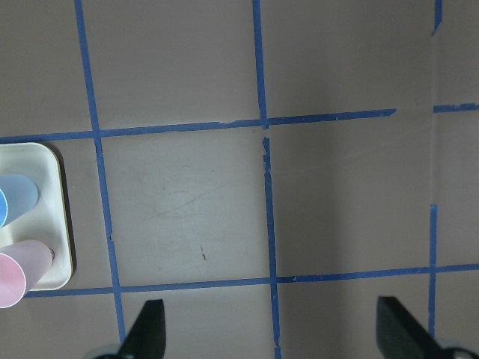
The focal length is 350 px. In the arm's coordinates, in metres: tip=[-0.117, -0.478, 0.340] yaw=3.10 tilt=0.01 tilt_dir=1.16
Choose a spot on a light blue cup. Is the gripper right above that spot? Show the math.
Light blue cup: at (19, 191)
Spot straight below the gripper: (252, 191)
Offset right in the picture ≈ -0.311 m
Offset up in the picture ≈ 0.013 m
Picture right, in the arm's axes = (cos(yaw), sin(yaw)) = (cos(3.10), sin(3.10)) = (-0.999, 0.042)
Picture up, in the arm's axes = (-sin(yaw), cos(yaw)) = (-0.042, -0.999)
Move = offset right × picture right + offset up × picture up = -0.311 × (-0.999, 0.042) + 0.013 × (-0.042, -0.999) = (0.310, -0.026) m
Goal = tip + move = (-0.117, -0.478) + (0.310, -0.026) = (0.193, -0.504) m
Distance to move = √(0.310² + (-0.026)²) = 0.311 m
Lined up (within 0.02 m)? 0.311 ≥ 0.02, so no
